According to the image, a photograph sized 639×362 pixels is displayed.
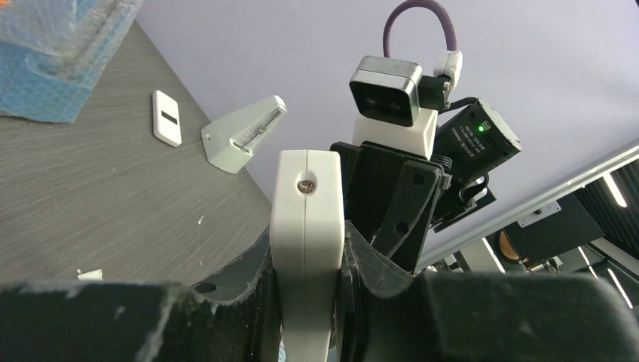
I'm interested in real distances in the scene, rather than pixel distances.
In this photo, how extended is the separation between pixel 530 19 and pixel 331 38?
1.457ft

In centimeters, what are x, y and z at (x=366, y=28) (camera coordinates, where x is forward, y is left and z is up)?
(76.3, -11.1, 36.1)

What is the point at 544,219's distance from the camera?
0.982m

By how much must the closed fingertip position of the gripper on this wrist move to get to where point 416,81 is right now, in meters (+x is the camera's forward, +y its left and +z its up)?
(0.052, -0.063, 0.080)

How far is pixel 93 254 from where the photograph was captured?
0.387m

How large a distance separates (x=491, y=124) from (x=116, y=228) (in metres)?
0.459

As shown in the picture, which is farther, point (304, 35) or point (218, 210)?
point (304, 35)

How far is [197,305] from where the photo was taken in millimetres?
42

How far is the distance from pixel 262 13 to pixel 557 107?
73.5 cm

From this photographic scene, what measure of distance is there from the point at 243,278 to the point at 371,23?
2.626 feet

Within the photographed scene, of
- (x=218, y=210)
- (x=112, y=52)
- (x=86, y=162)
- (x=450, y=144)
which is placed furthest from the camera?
(x=218, y=210)

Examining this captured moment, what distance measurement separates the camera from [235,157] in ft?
2.436

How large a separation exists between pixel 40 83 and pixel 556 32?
0.946 m

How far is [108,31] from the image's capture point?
386 millimetres

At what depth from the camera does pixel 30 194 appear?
1.193 feet

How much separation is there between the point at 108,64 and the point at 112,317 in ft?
2.400

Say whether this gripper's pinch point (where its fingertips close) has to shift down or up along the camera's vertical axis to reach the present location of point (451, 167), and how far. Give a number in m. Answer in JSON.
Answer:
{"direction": "up", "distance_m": 0.030}

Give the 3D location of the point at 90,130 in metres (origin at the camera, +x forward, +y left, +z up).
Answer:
(0.487, 0.346, 0.077)

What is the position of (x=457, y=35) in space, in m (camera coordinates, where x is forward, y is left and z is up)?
(0.744, -0.319, 0.336)

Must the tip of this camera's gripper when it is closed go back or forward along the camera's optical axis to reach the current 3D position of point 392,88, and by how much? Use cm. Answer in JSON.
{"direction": "forward", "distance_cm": 5.0}

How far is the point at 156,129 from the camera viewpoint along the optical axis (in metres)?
0.607

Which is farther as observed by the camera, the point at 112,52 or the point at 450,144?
the point at 112,52

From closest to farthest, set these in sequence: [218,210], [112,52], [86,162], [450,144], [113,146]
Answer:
[450,144] < [112,52] < [86,162] < [113,146] < [218,210]

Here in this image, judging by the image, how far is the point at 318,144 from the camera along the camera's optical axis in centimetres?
84.8

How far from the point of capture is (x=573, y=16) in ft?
2.311

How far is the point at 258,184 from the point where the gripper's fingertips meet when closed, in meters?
0.758

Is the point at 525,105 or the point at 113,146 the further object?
the point at 525,105
